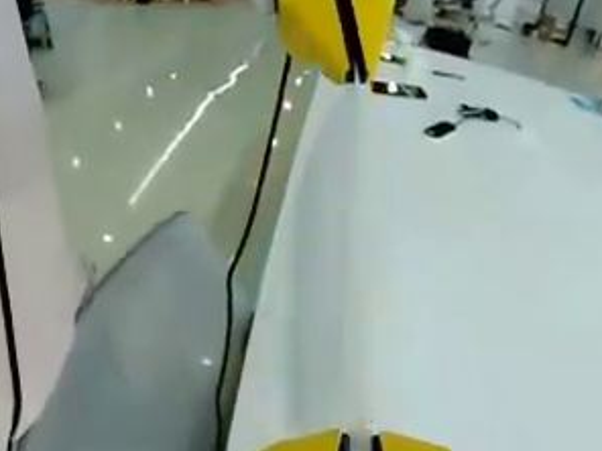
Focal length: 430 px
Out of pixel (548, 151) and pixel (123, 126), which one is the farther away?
pixel (123, 126)
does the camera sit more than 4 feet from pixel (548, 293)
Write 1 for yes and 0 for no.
0
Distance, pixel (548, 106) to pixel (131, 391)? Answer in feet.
5.2 feet
